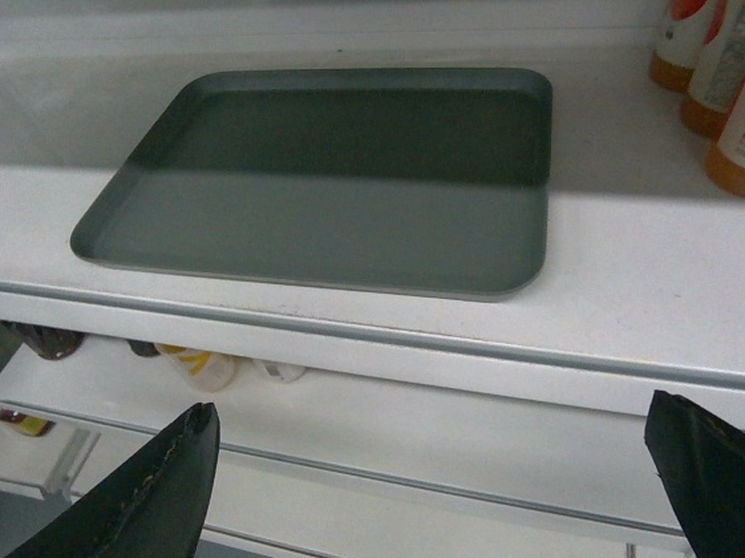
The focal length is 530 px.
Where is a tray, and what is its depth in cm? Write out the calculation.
Position in the image: (302, 210)
Edge pixels: (108, 184), (546, 184)
Apparent size = 546 - 108 = 438 px
Actual size: about 35.1 cm
Depth = focal length * actual size / apparent size = 530 * 35.1 / 438 = 42.5 cm
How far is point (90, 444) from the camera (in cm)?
89.2
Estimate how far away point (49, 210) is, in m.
0.453
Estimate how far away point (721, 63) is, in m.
0.367
